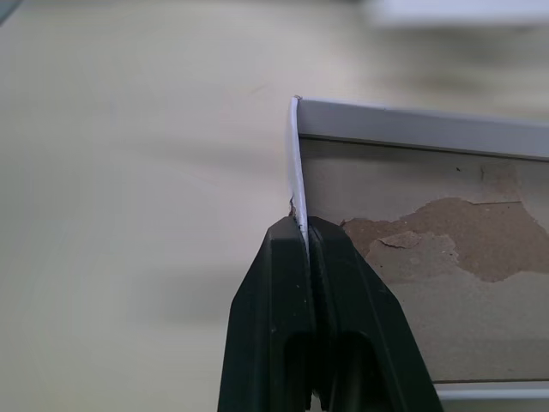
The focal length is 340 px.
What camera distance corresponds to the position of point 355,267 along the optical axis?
0.069m

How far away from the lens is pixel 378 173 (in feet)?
0.416

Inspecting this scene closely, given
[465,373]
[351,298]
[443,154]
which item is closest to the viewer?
[351,298]

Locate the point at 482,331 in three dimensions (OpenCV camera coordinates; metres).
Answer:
(0.066, 0.039, 0.105)

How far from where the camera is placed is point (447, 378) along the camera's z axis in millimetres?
97

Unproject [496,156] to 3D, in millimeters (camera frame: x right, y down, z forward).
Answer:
(95, -21, 142)

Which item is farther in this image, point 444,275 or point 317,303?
point 444,275

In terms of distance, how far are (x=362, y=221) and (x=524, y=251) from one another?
0.063 meters

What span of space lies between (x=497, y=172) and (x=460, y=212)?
0.031m

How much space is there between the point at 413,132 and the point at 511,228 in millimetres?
52

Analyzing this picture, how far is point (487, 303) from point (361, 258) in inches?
2.64

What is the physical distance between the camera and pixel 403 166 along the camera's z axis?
0.130 meters

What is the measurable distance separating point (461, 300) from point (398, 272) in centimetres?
2.2

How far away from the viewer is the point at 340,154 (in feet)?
0.420

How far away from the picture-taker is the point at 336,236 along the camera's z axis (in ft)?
0.254

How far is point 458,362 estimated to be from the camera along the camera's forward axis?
3.94 inches

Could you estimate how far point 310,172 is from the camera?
12.3 cm

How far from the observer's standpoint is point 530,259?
12.2 cm

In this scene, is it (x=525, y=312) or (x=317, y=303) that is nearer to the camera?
(x=317, y=303)

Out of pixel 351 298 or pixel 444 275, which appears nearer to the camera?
pixel 351 298

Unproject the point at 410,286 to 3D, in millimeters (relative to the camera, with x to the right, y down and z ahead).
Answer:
(45, 26, 108)

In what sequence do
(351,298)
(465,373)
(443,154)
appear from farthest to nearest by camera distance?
(443,154), (465,373), (351,298)
